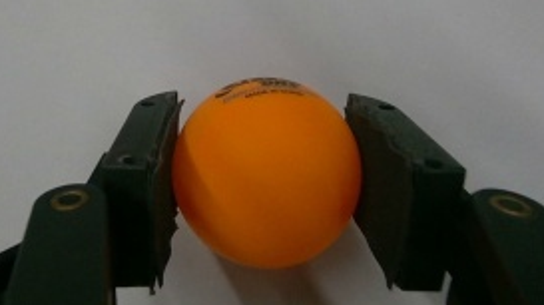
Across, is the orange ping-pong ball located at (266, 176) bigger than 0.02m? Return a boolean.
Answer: true
